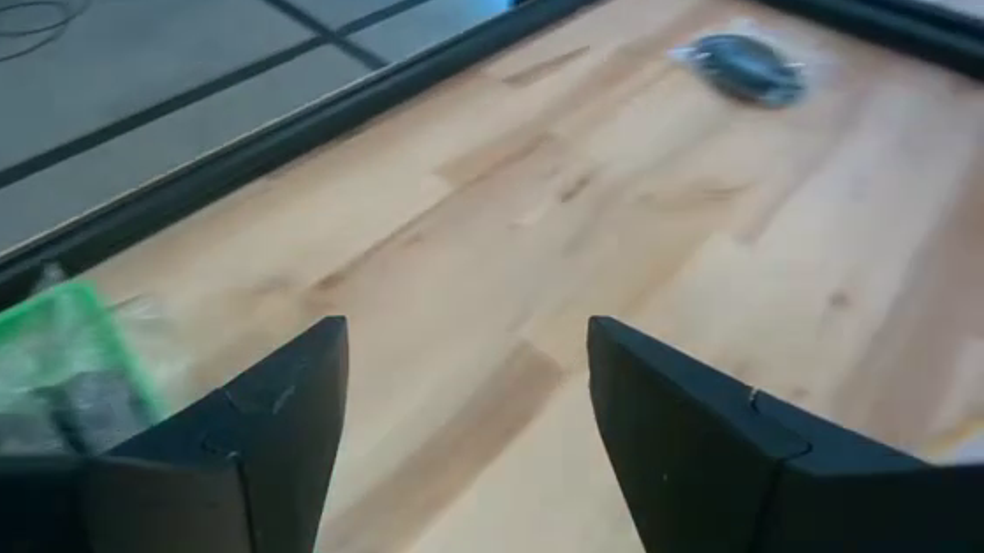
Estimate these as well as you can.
### What's the left-right and up-down distance between where the gripper is pointing and the green tray seen at (7, 386)? (in inches)
6.8 to the left / 2.9 down

### What depth does the camera see the green tray seen at (7, 386) at? (in inches)
8.7

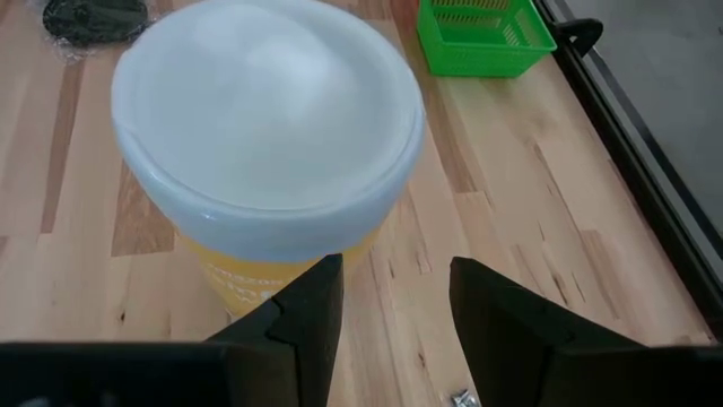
### What's the left-right and up-down distance between where the gripper is pointing and the white round cup seen at (268, 135)? (in inches)
1.6 to the left / 1.4 up

### What depth does the camera see the white round cup seen at (268, 135) at? (in inches)
4.7

